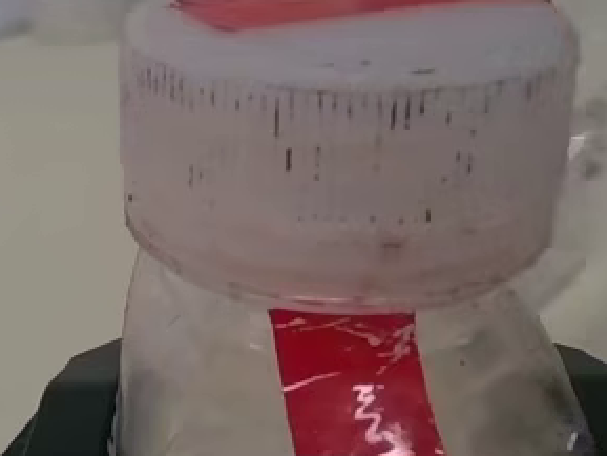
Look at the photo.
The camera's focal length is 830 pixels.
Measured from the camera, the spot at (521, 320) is 7.2 centimetres away.
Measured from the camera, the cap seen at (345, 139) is 5.8 centimetres away.
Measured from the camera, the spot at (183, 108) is 6.1 centimetres away.
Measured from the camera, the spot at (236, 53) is 6.0 centimetres away.
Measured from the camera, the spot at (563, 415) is 6.8 centimetres away.
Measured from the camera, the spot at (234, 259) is 6.3 centimetres away.
